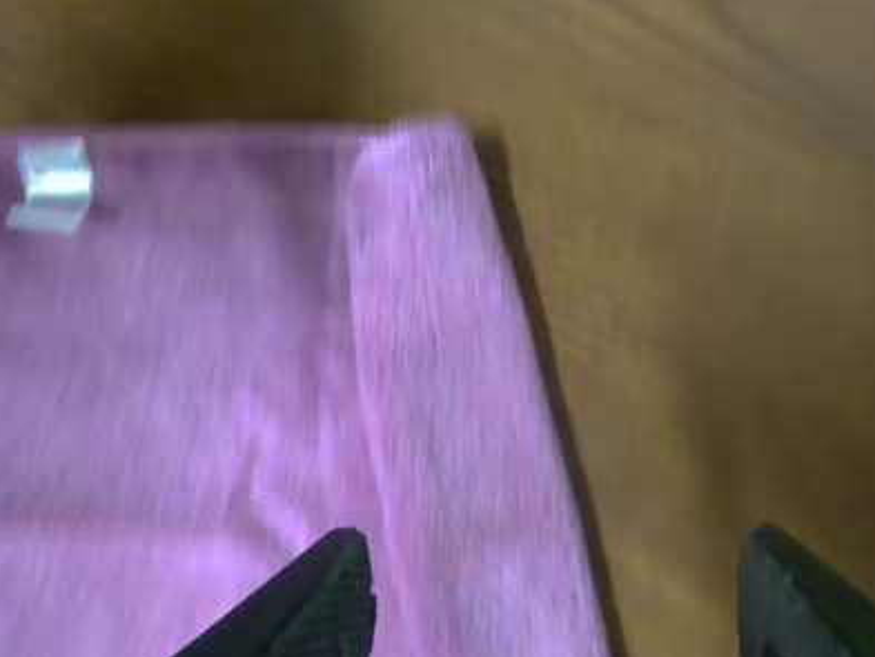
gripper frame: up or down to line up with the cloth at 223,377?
Down.
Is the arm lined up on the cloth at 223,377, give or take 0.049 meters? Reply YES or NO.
NO.
